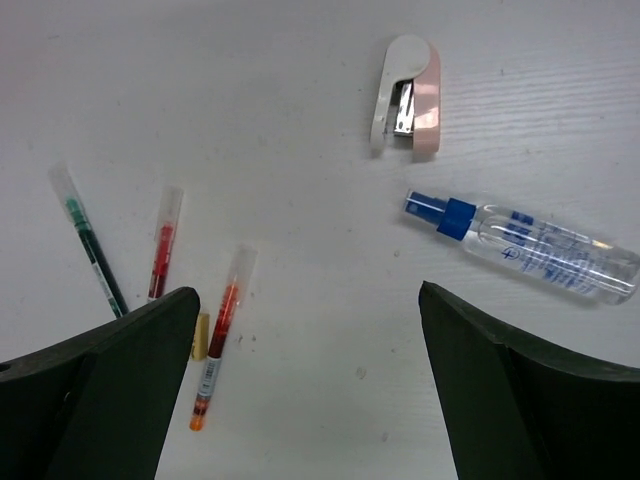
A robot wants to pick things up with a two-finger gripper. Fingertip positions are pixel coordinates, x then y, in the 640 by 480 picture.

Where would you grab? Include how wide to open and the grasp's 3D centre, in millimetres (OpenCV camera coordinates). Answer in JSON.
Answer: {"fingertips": [[362, 101], [456, 101]], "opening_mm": 58, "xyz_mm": [54, -89, 247]}

